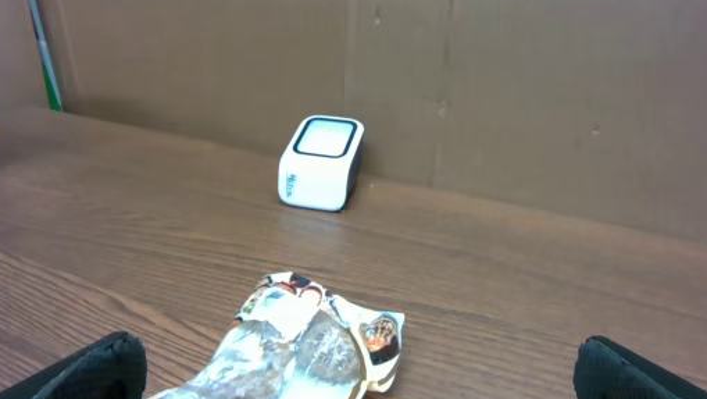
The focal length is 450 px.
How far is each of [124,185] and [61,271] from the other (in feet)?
0.674

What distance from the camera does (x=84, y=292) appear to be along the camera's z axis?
40.8 cm

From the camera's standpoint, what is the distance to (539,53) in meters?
0.529

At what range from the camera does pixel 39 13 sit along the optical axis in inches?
35.23

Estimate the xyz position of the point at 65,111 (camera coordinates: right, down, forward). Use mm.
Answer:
(-604, -184, 950)

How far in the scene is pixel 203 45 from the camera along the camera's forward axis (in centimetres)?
74.7

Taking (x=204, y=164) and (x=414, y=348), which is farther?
(x=204, y=164)

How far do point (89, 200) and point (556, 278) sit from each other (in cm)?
55.9

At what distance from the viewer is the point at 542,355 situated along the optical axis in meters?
0.355

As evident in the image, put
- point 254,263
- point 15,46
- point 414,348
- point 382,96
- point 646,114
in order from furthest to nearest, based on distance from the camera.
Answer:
point 15,46 → point 382,96 → point 646,114 → point 254,263 → point 414,348

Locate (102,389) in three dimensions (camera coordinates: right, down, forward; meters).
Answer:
(-0.045, 0.034, 0.082)

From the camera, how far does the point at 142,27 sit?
792 mm

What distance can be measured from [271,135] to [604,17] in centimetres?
50.1

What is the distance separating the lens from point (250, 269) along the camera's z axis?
0.450 metres

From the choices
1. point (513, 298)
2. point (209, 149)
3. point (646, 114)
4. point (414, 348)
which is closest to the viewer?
point (414, 348)

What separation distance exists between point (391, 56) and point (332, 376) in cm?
44.0

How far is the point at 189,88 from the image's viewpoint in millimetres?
794

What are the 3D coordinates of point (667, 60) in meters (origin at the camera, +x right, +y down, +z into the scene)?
(0.342, -0.151, 0.477)

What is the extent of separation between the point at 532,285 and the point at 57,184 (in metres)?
0.612

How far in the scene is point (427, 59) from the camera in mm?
590

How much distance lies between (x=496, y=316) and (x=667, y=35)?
1.169 feet

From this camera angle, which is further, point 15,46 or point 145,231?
point 15,46

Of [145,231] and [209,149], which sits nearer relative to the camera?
[145,231]
